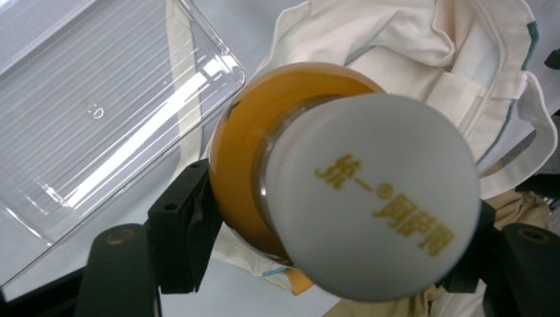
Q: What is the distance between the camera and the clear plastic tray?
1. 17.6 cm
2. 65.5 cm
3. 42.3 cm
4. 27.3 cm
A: 4. 27.3 cm
